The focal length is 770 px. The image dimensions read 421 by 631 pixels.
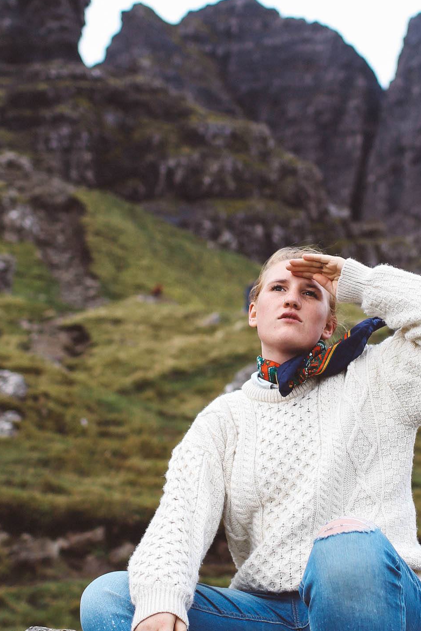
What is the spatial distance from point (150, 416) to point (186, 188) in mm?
43657

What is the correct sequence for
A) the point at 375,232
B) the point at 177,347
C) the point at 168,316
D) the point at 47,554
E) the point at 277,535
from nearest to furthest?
the point at 277,535, the point at 47,554, the point at 177,347, the point at 168,316, the point at 375,232

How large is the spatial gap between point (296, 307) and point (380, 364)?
461mm

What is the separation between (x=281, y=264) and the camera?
3607 millimetres

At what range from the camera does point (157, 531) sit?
2.96m

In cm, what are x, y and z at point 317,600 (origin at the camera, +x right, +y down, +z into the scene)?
(36, 96, 257)

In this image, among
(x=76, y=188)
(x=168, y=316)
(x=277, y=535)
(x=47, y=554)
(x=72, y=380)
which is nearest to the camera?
(x=277, y=535)

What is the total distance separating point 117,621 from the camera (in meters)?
2.79

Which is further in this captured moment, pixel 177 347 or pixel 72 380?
pixel 177 347

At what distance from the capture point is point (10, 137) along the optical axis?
55.5 metres

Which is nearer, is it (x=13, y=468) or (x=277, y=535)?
(x=277, y=535)

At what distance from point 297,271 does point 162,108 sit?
65.6 meters

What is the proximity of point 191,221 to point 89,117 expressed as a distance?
1202cm

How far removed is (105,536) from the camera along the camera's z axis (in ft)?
34.2

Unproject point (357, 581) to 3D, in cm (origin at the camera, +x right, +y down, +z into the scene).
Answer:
(49, 89, 253)

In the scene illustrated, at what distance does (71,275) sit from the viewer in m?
37.1

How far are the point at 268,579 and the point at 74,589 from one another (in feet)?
20.9

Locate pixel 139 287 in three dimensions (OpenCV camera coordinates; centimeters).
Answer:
(-332, -133, 3752)

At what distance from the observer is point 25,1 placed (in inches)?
2894

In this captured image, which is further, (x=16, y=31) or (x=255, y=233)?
(x=16, y=31)

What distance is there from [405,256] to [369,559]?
57.9 m

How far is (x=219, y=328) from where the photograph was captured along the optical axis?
27.1 meters

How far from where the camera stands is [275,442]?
328 cm
